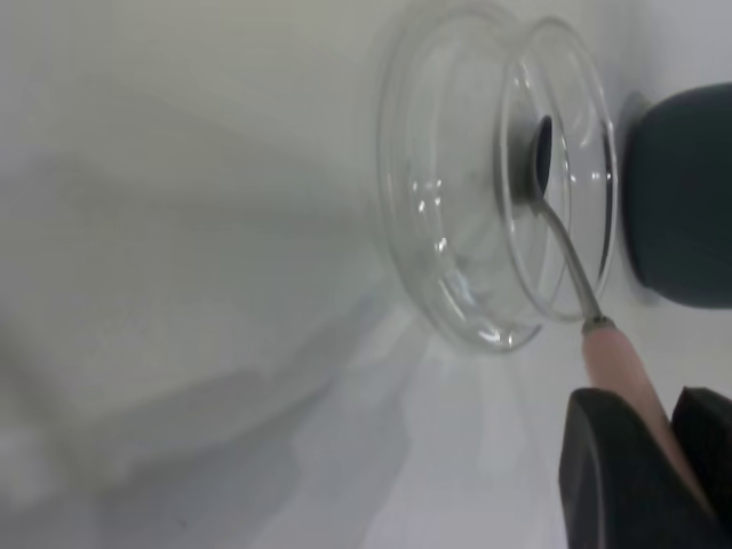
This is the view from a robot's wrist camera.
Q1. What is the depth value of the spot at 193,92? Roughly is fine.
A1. approximately 11 cm

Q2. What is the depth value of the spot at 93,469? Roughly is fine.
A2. approximately 9 cm

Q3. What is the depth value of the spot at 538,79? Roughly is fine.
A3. approximately 22 cm

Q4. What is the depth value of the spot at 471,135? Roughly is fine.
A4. approximately 18 cm

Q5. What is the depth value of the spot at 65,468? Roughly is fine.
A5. approximately 9 cm

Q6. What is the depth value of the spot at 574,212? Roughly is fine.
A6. approximately 24 cm

